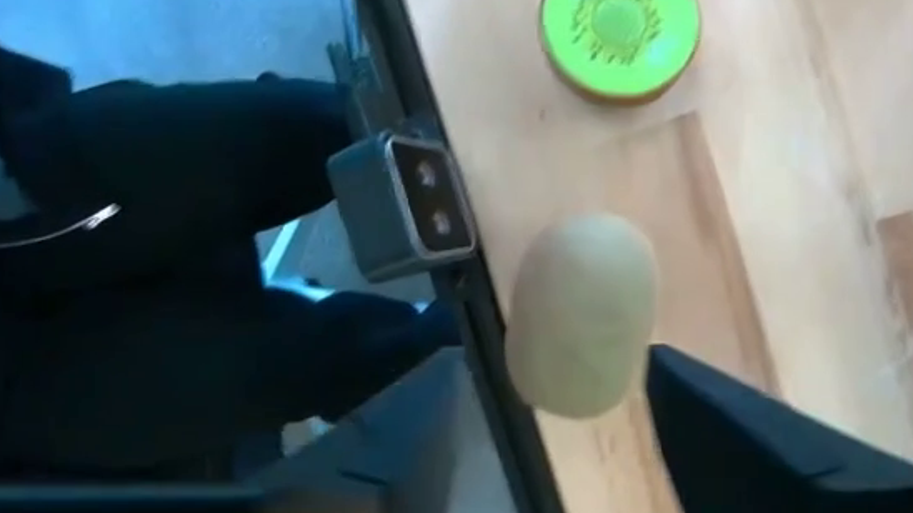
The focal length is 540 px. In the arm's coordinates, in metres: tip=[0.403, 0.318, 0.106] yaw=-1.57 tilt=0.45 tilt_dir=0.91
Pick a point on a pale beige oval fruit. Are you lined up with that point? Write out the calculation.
Pale beige oval fruit: pixel (580, 312)
Going straight down, the gripper lands at: (611, 320)
Error right in the image ≈ -0.008 m
Error up in the image ≈ 0.002 m
Image right, in the arm's axes = (cos(yaw), sin(yaw)) = (cos(-1.57), sin(-1.57)) = (0.001, -1.000)
Image up, in the arm's axes = (-sin(yaw), cos(yaw)) = (1.000, 0.001)
Move = error right × image right + error up × image up = -0.008 × (0.001, -1.000) + 0.002 × (1.000, 0.001) = (0.002, 0.008) m
Goal = tip + move = (0.403, 0.318) + (0.002, 0.008) = (0.405, 0.326) m
Distance to move = √(0.002² + 0.008²) = 0.008 m
Lined up (within 0.02 m)? 0.008 < 0.02, so yes
